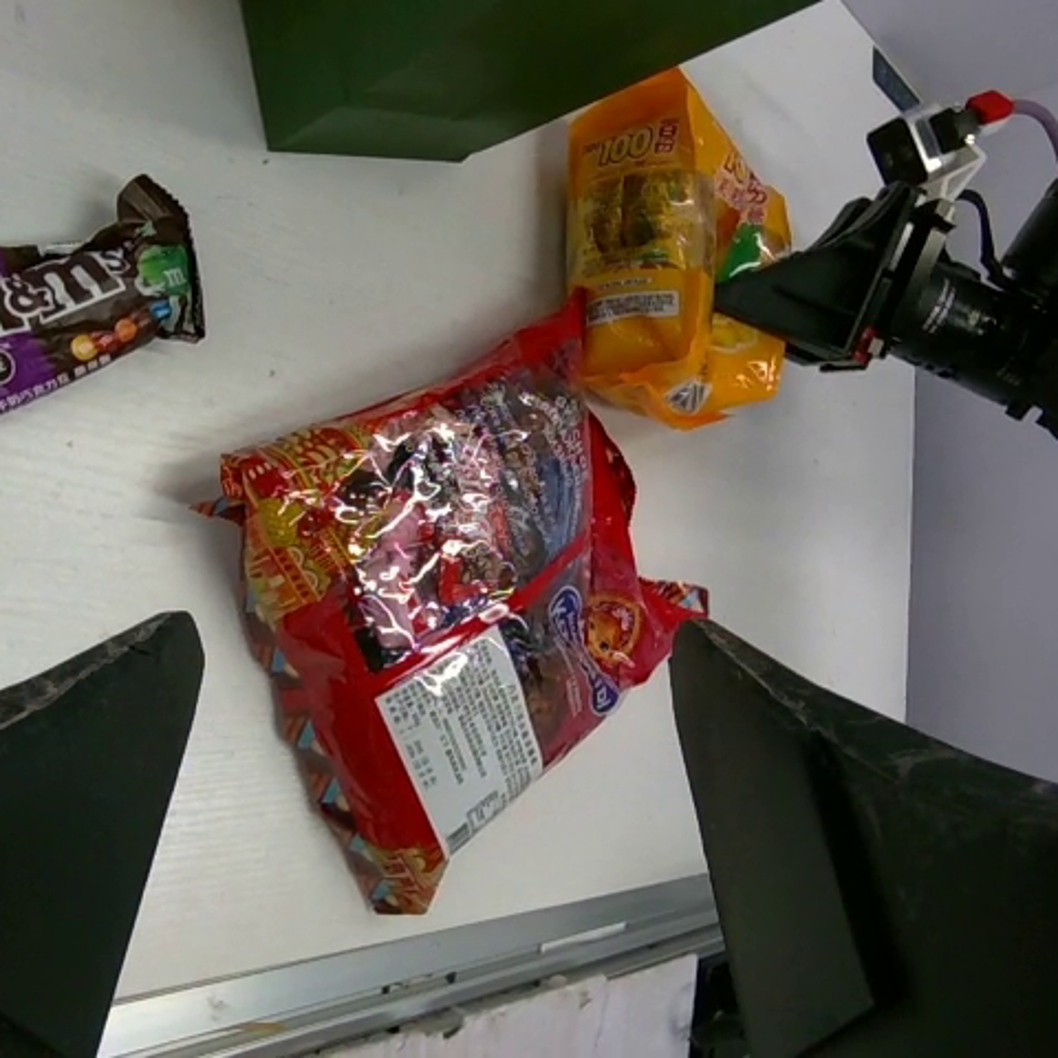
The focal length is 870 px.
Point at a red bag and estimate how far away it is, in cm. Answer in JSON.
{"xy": [450, 611], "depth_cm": 34.8}
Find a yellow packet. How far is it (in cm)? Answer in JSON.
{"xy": [671, 214], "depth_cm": 43.1}
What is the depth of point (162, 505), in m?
0.327
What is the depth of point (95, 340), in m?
0.290
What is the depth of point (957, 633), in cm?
80.3
